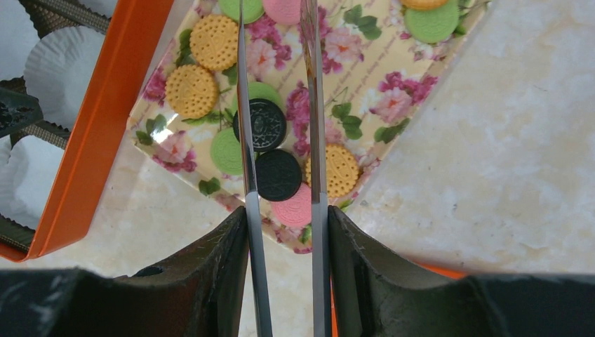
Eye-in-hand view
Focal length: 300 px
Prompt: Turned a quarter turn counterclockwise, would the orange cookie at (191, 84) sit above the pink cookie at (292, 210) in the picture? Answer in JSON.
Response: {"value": "no"}

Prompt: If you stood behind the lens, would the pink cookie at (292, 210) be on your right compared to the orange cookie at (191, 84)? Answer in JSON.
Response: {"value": "yes"}

